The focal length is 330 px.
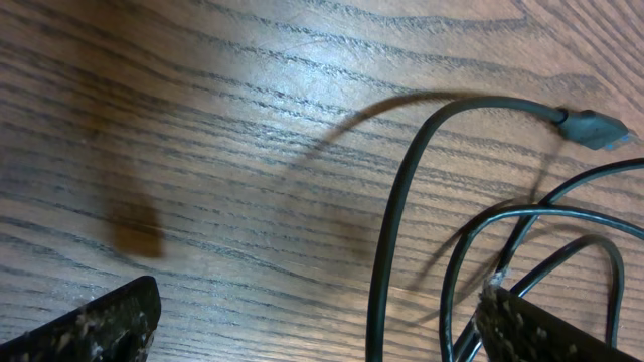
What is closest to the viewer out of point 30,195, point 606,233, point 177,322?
point 30,195

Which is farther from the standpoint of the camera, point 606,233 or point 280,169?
point 606,233

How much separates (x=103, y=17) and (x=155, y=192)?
0.161 feet

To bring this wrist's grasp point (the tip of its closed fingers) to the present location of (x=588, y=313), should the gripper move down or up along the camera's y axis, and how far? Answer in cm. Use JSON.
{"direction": "down", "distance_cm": 4.9}

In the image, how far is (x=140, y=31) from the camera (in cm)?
8.7

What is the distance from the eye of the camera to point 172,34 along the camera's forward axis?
89 millimetres

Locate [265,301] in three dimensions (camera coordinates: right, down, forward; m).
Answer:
(-0.022, 0.046, 0.126)

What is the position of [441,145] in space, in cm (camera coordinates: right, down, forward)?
(4.6, -1.5, 12.9)

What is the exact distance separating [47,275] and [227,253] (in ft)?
0.174

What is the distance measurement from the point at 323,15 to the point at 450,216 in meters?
0.096

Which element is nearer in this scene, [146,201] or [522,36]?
[146,201]

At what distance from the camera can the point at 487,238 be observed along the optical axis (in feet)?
0.504

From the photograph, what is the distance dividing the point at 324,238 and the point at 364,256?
21 millimetres

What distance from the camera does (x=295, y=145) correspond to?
11.0 centimetres

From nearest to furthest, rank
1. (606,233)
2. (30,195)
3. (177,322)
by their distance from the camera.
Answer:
(30,195)
(177,322)
(606,233)

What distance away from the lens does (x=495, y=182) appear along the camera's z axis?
144mm

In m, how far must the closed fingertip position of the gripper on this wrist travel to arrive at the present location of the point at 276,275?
0.033

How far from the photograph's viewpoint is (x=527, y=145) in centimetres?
14.3

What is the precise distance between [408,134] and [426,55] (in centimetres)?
2.8

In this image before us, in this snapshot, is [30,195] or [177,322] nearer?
[30,195]

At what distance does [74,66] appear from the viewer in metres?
0.085

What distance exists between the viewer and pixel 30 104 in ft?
0.276

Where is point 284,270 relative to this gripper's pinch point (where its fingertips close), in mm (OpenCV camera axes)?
(-14, 0, 29)

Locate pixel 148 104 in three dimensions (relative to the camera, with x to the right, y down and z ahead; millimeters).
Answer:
(-50, -22, 93)

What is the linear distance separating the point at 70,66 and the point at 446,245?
148mm

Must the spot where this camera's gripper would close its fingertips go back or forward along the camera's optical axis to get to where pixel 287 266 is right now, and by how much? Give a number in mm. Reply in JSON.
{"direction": "forward", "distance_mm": 29}

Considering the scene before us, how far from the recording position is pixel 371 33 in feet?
0.349
